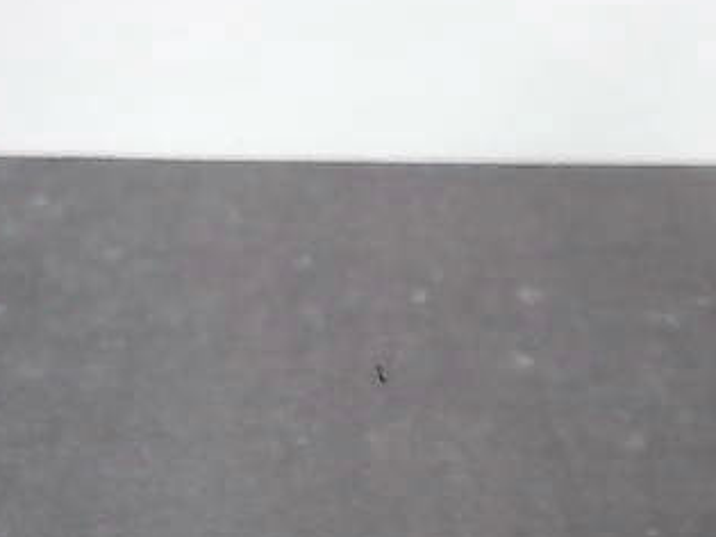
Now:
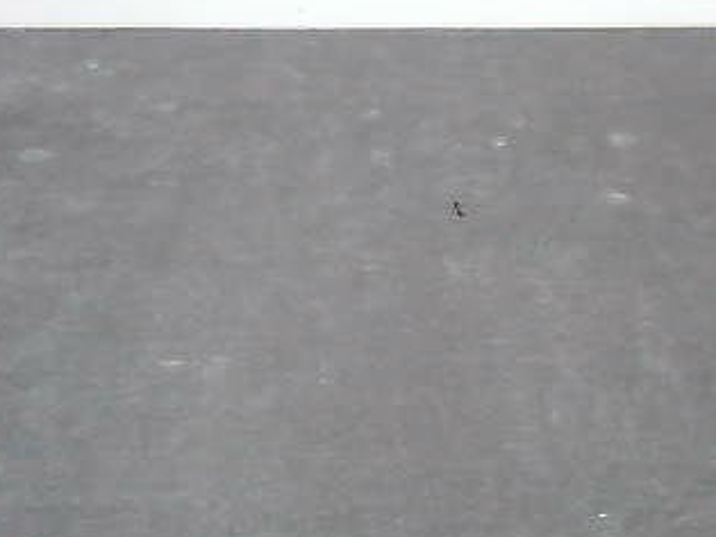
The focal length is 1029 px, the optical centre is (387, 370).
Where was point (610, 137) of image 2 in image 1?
[519, 292]
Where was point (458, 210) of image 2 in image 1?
[380, 375]
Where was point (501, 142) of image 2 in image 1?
[421, 297]
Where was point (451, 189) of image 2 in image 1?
[375, 352]
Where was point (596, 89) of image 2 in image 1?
[509, 237]
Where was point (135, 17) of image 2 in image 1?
[80, 148]
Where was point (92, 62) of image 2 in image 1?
[40, 199]
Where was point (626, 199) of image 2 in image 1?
[531, 363]
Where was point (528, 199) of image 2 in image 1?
[444, 363]
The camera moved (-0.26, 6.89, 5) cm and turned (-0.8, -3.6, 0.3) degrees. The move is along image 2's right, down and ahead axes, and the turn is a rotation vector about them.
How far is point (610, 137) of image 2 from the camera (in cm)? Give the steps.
In image 1: (519, 292)
Lens distortion: small
Corrected for the turn = (519, 292) rotated by (0.8, 3.6, -0.3) degrees = (585, 276)
Shift in y = 276 - 137 = 139 px
Pixels from centre = 276 - 370 = -94 px
Depth = (focal length × move down - pixels from centre × move ahead) / shift = (1029 × 6.89 - (-94) × 5) / 139 = (7089.81 - (-470)) / 139 = 7559.81 / 139 = 54.4 cm
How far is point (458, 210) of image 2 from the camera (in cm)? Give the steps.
In image 1: (380, 375)
Lens distortion: small
Corrected for the turn = (380, 375) rotated by (0.8, 3.6, -0.3) degrees = (445, 360)
Shift in y = 360 - 210 = 150 px
Pixels from centre = 360 - 370 = -10 px
Depth = (focal length × move down - pixels from centre × move ahead) / shift = (1029 × 6.89 - (-10) × 5) / 150 = (7089.81 - (-50)) / 150 = 7139.81 / 150 = 47.6 cm
